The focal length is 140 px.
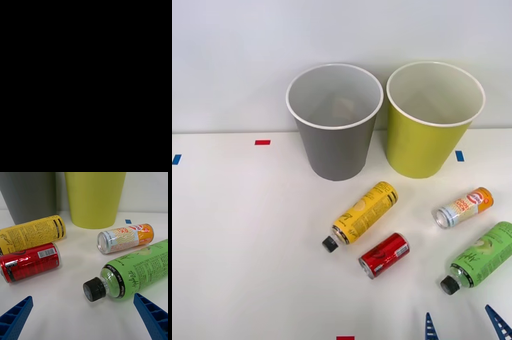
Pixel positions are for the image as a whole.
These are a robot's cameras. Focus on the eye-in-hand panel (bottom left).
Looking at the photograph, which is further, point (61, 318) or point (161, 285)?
point (161, 285)

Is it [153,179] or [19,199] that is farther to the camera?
[153,179]

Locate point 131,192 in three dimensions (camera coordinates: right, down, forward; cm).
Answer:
(18.3, -24.5, 53.5)

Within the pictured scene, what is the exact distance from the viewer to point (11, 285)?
254 millimetres

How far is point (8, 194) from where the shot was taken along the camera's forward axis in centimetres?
37.8

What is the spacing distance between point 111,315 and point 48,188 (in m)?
0.38

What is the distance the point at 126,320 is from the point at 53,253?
16.7 centimetres

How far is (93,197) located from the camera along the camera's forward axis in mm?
381

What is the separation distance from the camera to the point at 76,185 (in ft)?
1.23

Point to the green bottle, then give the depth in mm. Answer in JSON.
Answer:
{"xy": [140, 272], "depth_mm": 202}

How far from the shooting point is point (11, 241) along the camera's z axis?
0.992ft

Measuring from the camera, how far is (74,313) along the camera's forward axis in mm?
209

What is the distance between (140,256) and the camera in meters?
0.22

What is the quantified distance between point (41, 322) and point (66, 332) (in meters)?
0.04

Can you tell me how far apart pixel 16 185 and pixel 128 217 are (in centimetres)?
39.0

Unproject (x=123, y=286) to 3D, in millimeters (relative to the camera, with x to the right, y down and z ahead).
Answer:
(55, 43, 193)

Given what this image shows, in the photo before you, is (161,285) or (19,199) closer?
(161,285)

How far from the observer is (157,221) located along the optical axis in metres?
0.50
